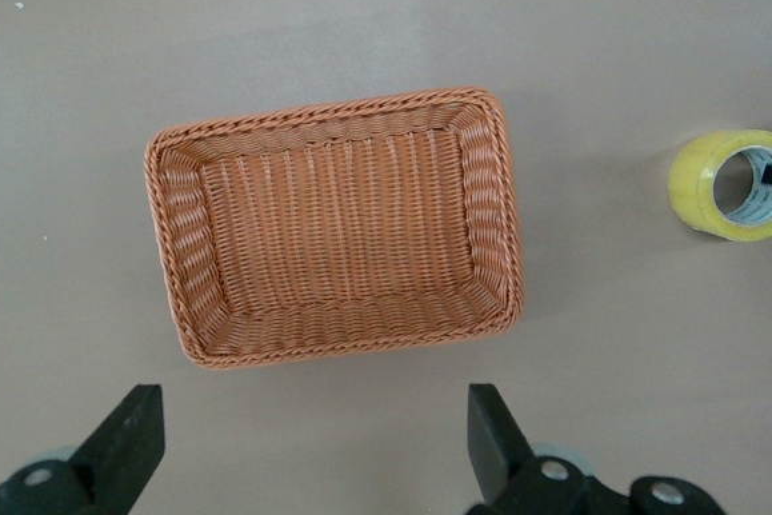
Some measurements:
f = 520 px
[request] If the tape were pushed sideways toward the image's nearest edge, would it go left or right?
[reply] right
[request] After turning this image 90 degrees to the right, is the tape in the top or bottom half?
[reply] bottom
